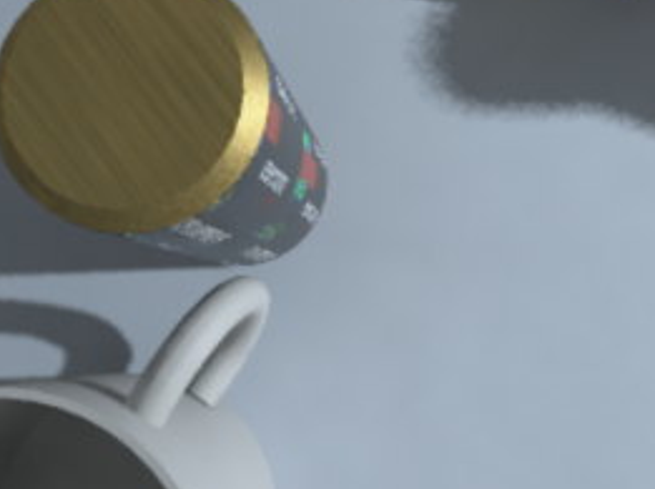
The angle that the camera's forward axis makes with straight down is 6 deg.
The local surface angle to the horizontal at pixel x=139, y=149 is 0 deg.
